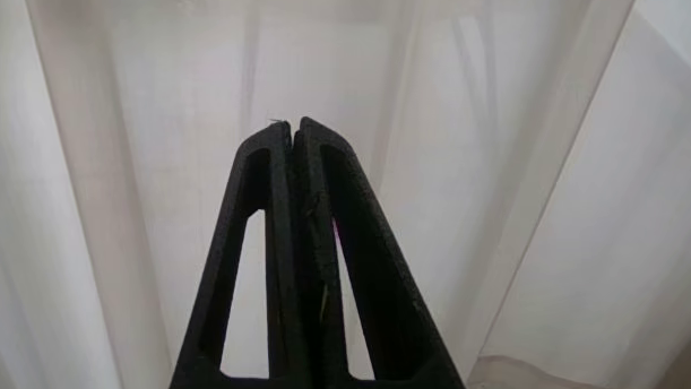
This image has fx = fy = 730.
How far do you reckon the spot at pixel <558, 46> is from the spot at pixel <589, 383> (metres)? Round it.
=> 0.62 metres.
